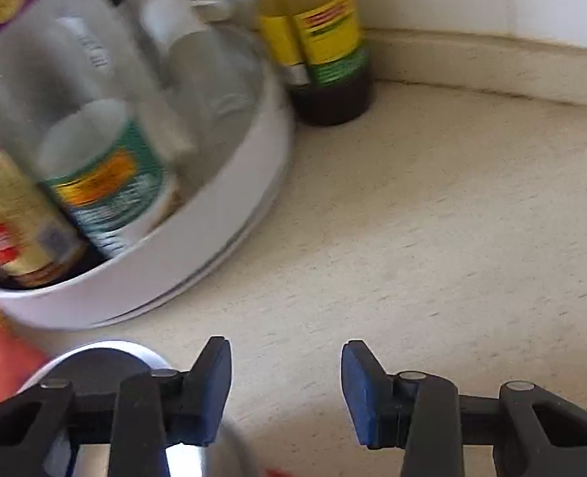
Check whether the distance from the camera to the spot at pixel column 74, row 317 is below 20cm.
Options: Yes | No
No
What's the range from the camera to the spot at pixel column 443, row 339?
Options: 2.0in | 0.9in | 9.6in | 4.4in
9.6in
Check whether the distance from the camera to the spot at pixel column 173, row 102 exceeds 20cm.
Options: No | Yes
Yes
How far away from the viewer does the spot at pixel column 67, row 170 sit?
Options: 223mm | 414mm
223mm
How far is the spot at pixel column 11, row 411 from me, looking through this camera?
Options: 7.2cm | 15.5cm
7.2cm
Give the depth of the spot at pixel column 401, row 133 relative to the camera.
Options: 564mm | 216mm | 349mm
349mm
